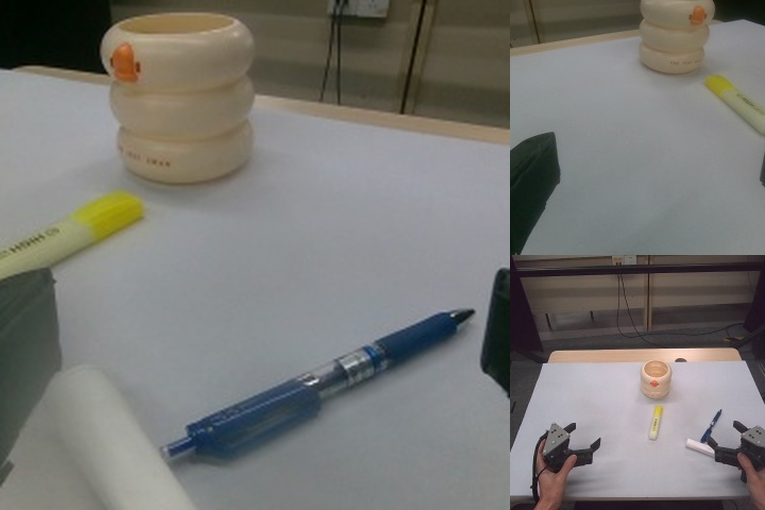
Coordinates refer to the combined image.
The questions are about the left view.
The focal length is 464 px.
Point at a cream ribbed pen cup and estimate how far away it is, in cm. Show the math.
Location: (179, 96)
Edge pixels: (111, 98), (254, 98)
Apparent size = 254 − 111 = 143 px
Real size ≈ 9.6 cm
Distance from the camera = focal length × real size ÷ apparent size = 464 × 9.6 ÷ 143 = 31.1 cm
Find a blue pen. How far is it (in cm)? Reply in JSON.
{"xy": [317, 387], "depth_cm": 17.5}
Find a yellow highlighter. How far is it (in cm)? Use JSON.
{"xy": [39, 247], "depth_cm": 24.7}
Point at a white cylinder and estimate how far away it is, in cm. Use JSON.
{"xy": [111, 442], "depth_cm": 15.1}
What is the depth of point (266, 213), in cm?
29.4
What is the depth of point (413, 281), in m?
0.24
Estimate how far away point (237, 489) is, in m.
0.15
